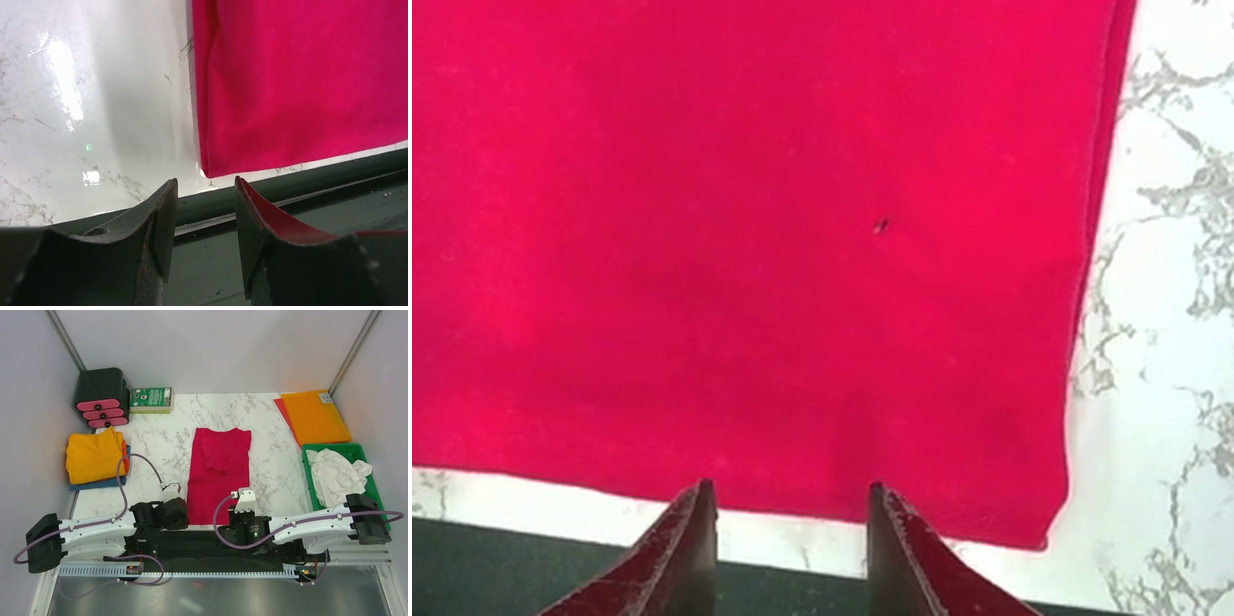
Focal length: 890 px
### The red cloth seen at column 648, row 162, relative to the gripper: left side or right side?
left

### In the direction the gripper is pointing, how far off is the red cloth seen at column 648, row 162 (cm)? Leave out the unit.
12.0

